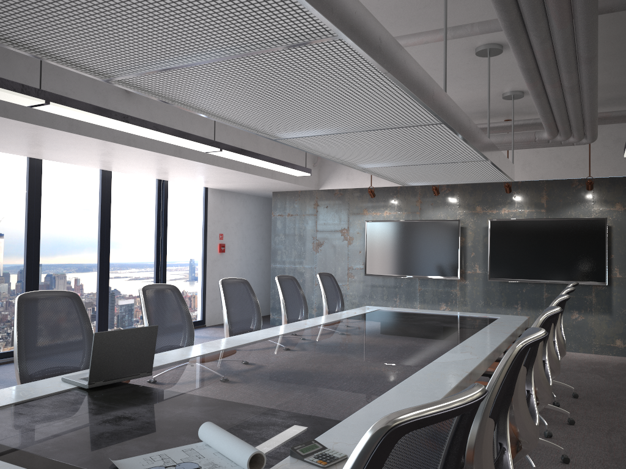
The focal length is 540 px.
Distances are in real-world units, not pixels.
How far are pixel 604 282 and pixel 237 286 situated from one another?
213 inches

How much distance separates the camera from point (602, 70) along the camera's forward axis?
5.64m

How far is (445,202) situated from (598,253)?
7.67ft

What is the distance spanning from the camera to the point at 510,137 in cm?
668

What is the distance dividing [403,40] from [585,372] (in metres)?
4.69

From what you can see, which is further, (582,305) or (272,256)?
(272,256)

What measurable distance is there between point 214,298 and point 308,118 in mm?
7133

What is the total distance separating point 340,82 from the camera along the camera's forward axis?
282 cm

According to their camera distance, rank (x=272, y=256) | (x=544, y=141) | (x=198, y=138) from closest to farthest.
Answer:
(x=198, y=138) < (x=544, y=141) < (x=272, y=256)

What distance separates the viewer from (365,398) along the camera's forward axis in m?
2.55

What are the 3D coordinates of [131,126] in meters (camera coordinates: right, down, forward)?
(-1.52, -0.91, 4.53)

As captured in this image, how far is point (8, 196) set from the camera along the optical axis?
672cm

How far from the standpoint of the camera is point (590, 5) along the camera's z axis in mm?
2968

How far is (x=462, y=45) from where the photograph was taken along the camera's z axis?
501 centimetres

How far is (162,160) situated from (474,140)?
4.02 m

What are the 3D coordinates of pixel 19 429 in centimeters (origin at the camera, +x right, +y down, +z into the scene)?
(-111, 74, 206)

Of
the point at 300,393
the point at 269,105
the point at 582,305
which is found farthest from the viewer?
the point at 582,305

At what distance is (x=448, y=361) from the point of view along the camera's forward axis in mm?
3430

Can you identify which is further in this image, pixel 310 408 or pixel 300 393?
pixel 300 393

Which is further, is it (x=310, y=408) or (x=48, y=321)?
(x=48, y=321)

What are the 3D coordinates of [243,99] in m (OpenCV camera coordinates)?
(-0.41, -0.79, 3.17)

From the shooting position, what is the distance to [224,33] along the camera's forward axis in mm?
2189

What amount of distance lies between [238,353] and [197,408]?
1231mm
